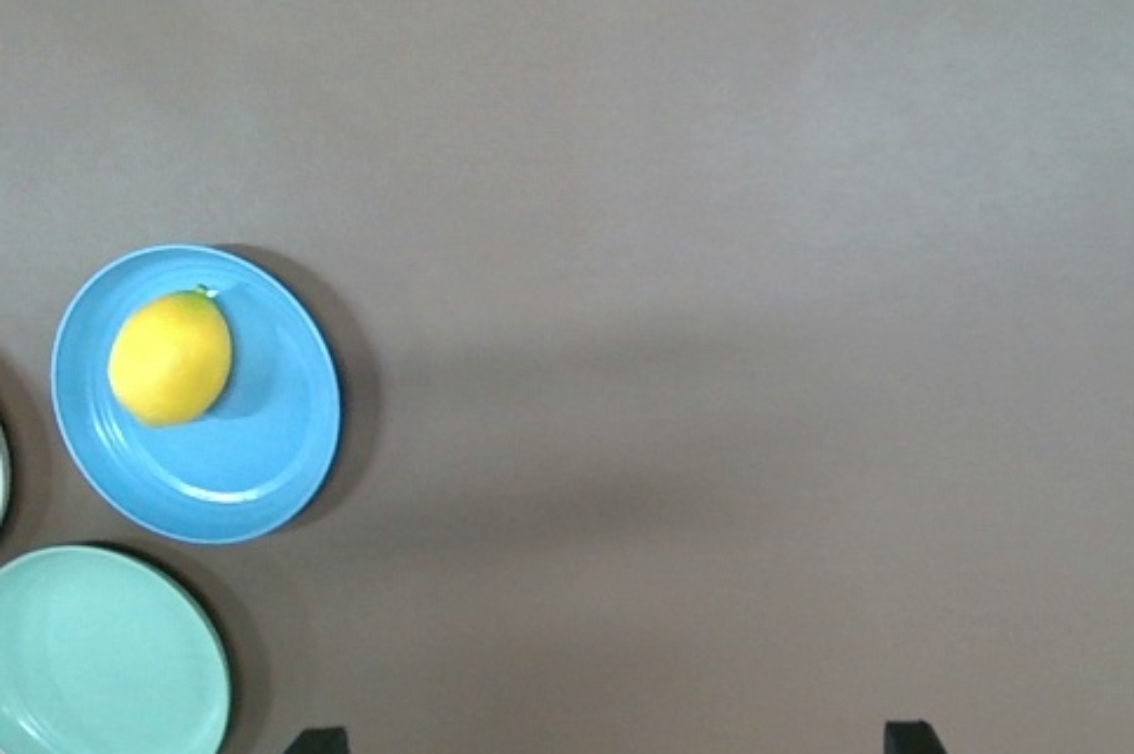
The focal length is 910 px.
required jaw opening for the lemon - 75 mm
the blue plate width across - 195 mm
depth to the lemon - 543 mm
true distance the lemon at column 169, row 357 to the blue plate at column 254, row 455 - 87 mm
